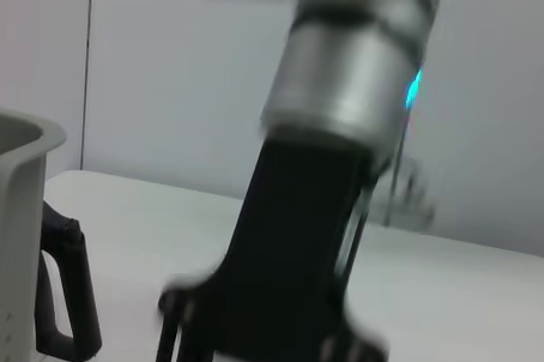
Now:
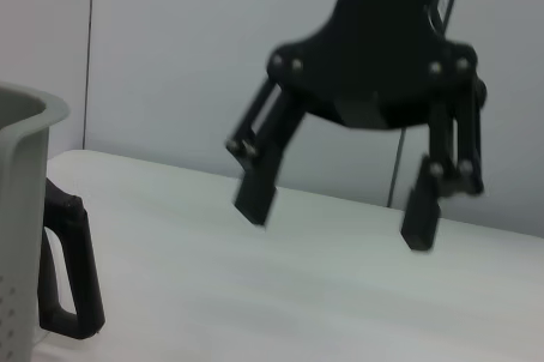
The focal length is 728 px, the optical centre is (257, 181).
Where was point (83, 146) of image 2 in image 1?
[81, 165]
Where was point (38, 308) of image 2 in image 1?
[35, 332]
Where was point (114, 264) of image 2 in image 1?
[111, 286]
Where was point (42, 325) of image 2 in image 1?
[39, 349]
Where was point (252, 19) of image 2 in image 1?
[249, 41]
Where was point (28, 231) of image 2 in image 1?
[24, 257]
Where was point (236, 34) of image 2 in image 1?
[233, 55]
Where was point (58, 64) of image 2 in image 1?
[56, 85]
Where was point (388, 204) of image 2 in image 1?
[383, 222]
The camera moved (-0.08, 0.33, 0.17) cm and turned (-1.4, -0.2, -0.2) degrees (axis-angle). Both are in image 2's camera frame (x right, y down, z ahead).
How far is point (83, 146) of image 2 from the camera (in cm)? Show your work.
Same point in image 1: (81, 165)
Lens distortion: small
Without the rotation = (81, 165) rotated by (1.4, 0.2, 0.2) degrees = (84, 147)
Parallax in x = 84 - 83 = 1 px, too small to triangulate
Estimated depth ≈ 92.3 cm
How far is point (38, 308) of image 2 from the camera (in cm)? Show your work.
Same point in image 1: (35, 332)
Lens distortion: small
Without the rotation = (35, 332) rotated by (1.4, 0.2, 0.2) degrees = (38, 313)
Parallax in y = 313 - 308 = 5 px, too small to triangulate
Estimated depth ≈ 46.7 cm
